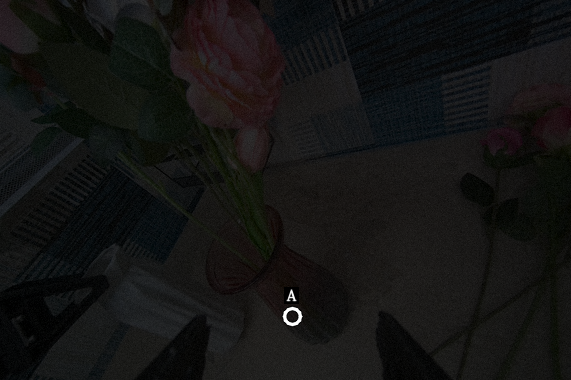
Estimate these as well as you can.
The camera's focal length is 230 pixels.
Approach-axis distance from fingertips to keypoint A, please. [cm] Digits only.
13.9
